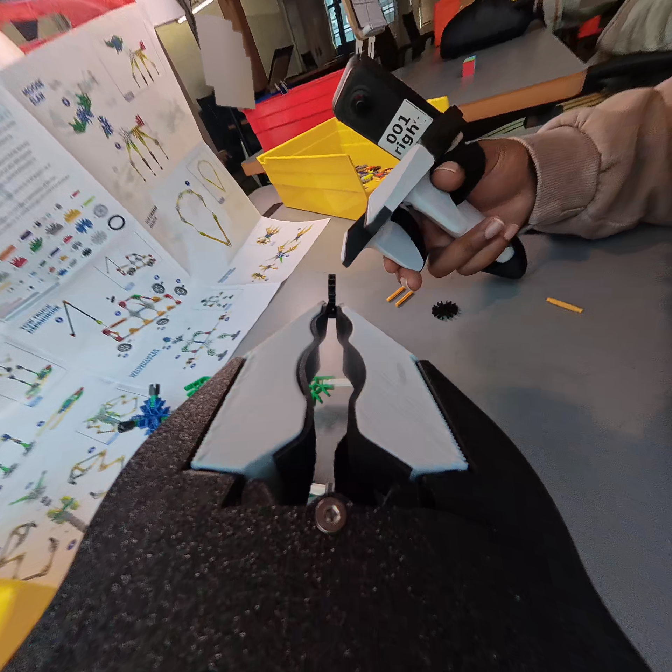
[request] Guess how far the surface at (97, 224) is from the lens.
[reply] I'd say 333 mm.
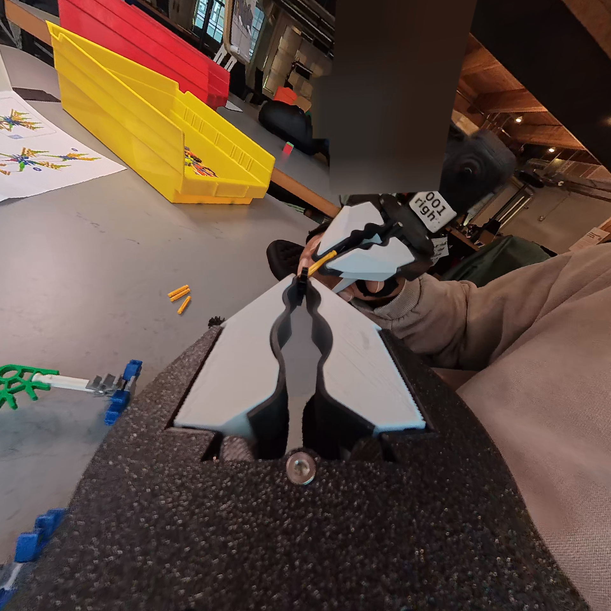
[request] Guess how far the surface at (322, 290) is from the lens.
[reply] I'd say 119 mm.
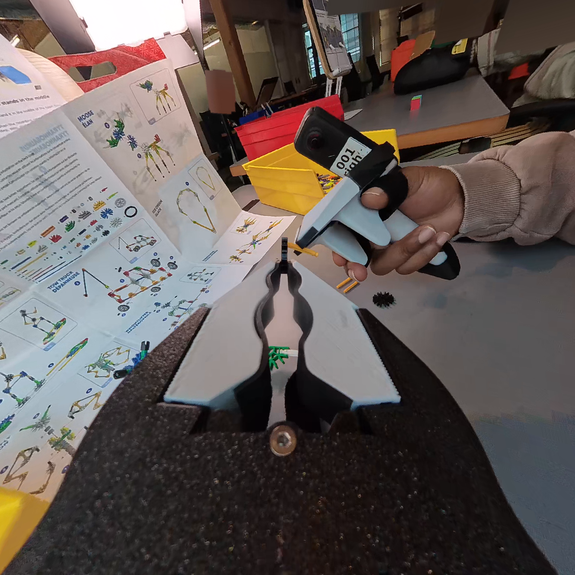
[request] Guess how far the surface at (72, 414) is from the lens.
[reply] I'd say 271 mm.
